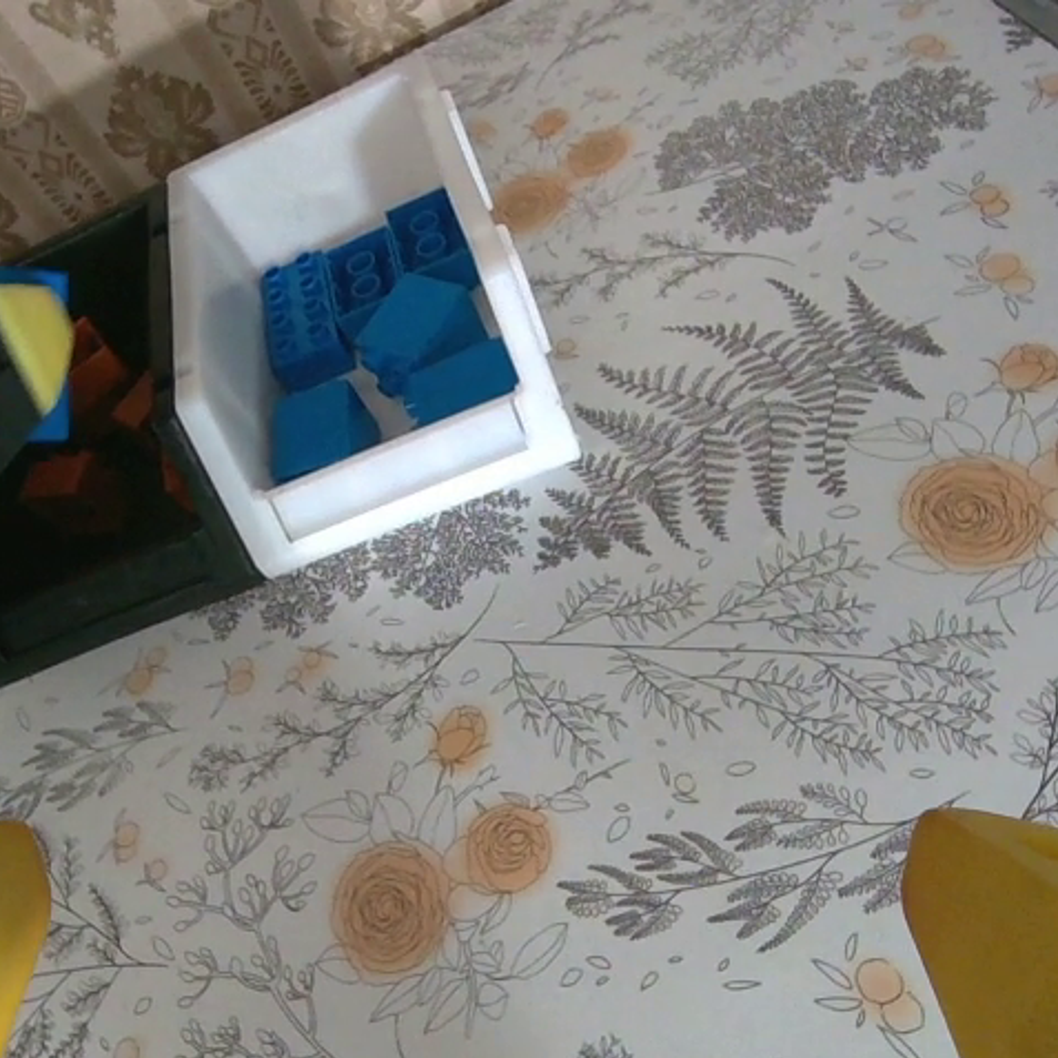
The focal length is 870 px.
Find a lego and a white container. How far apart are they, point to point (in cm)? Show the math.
Lego: pixel (322, 422), depth ≈ 32.6 cm
White container: pixel (309, 182), depth ≈ 37.5 cm
Offset in the image plane ≈ 11.1 cm
Depth offset = 37.5 - 32.6 = 4.9 cm
Total distance = √(offset in the image plane² + depth offset²) = √(11.1² + 4.9²) = 12.1 cm
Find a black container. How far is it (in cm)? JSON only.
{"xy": [27, 597], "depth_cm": 32.1}
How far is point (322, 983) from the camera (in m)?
0.261
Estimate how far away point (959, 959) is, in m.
0.085
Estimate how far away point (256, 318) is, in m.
0.376
